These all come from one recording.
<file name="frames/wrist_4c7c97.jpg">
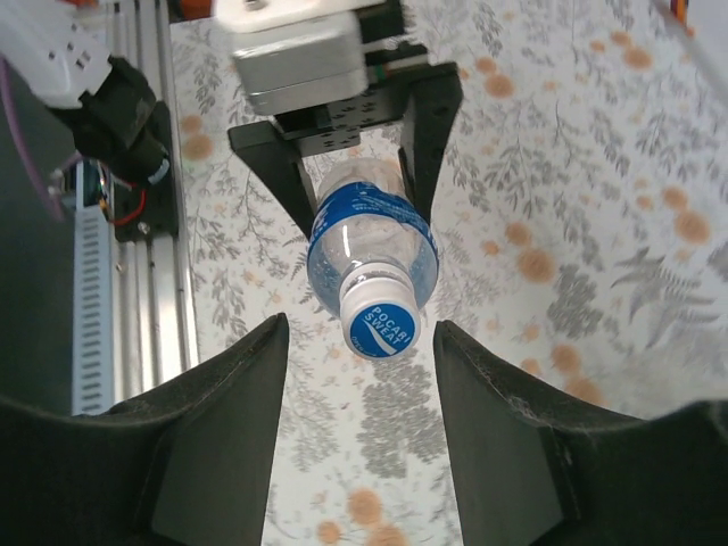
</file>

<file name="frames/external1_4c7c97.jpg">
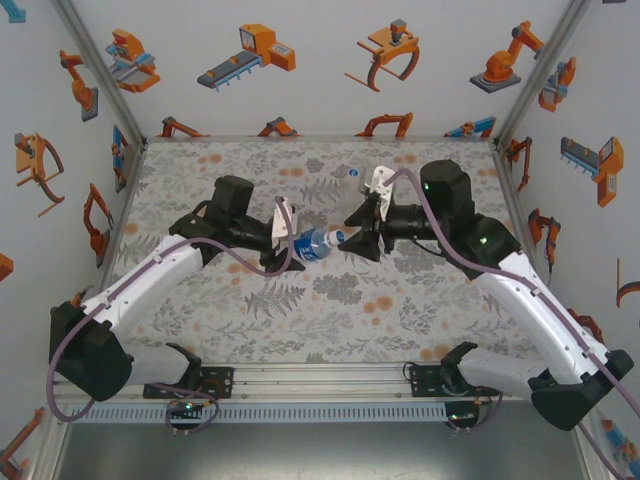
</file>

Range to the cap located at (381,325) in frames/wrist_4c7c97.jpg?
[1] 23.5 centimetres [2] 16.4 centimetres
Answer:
2
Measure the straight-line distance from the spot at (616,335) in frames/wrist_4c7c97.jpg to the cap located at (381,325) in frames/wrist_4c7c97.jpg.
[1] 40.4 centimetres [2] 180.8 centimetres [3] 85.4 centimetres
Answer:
1
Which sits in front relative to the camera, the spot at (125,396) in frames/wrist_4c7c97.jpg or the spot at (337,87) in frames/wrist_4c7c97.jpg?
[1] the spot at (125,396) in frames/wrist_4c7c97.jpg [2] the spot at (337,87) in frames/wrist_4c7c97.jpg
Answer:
2
